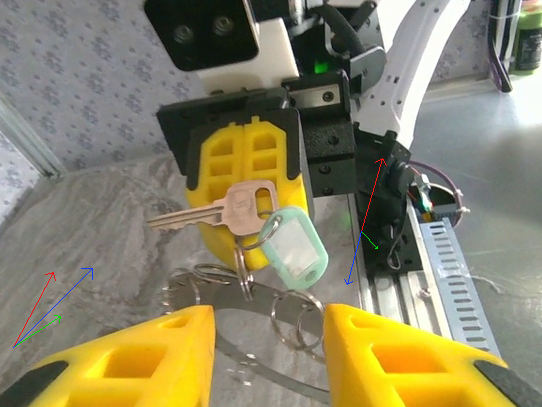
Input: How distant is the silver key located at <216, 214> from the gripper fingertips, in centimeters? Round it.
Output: About 6 cm.
